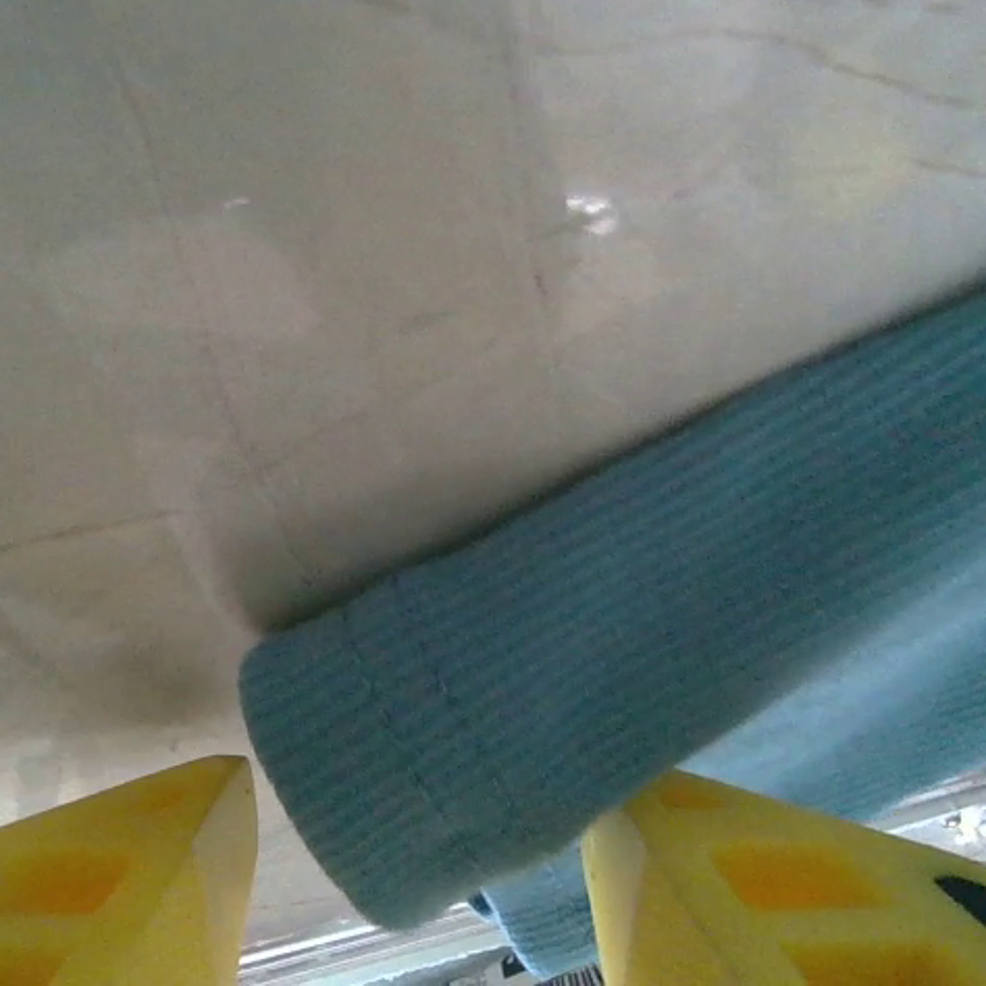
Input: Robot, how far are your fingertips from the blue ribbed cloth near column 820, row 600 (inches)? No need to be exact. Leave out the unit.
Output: 2
